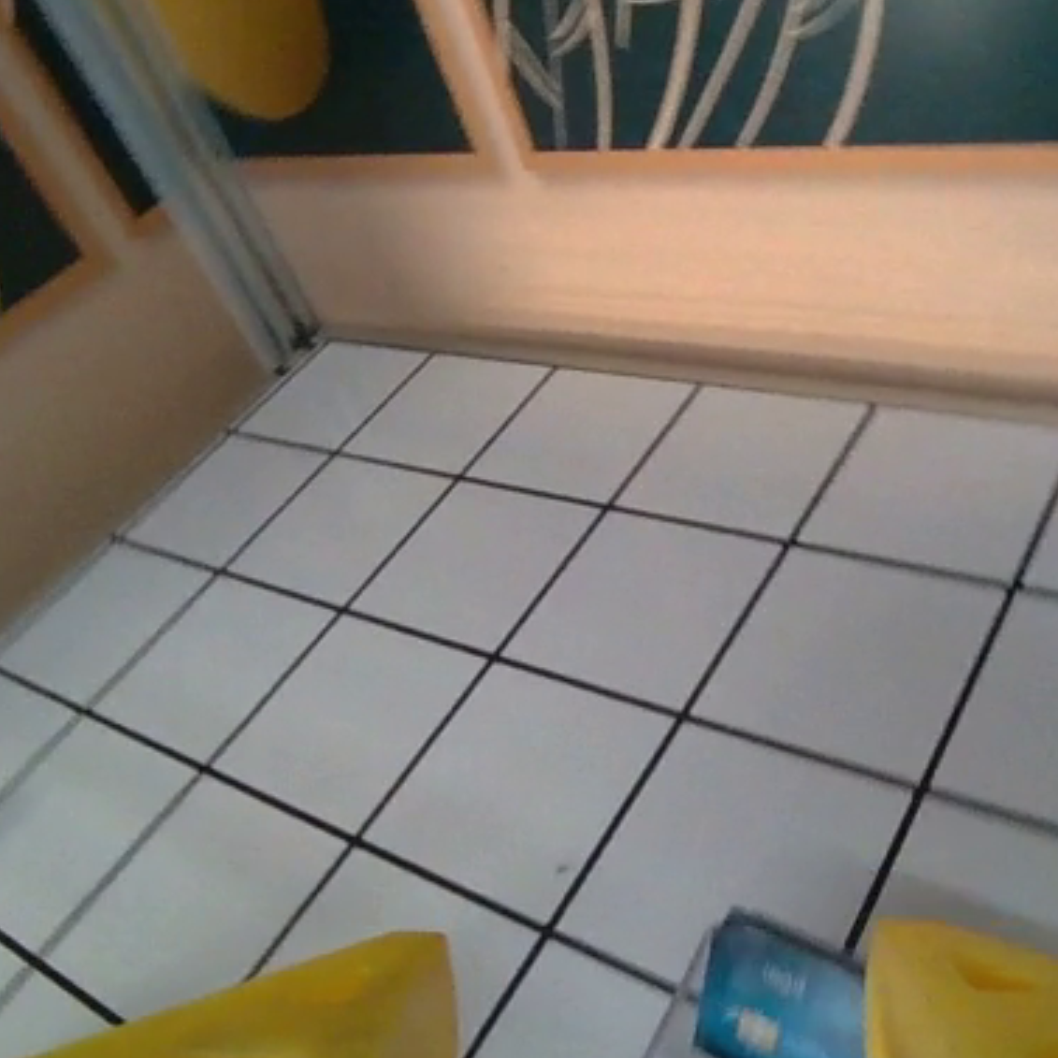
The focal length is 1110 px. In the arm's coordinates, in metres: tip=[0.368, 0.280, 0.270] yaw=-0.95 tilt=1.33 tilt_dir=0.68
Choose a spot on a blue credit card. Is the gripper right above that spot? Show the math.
Blue credit card: pixel (778, 1000)
Going straight down, the gripper lands: below the picture
Gap right in the picture ~ -0.012 m
Gap up in the picture ~ 0.095 m
Picture right, in the arm's axes = (cos(yaw), sin(yaw)) = (cos(-0.95), sin(-0.95)) = (0.582, -0.813)
Picture up, in the arm's axes = (-sin(yaw), cos(yaw)) = (0.813, 0.582)
Move = gap right * picture right + gap up * picture up = -0.012 * (0.582, -0.813) + 0.095 * (0.813, 0.582) = (0.070, 0.065) m
New position = tip + move = (0.368, 0.280) + (0.070, 0.065) = (0.438, 0.345) m
Distance to move = sqrt(0.070**2 + 0.065**2) = 0.096 m
Lined up (within 0.02 m)? 0.096 >= 0.02, so no
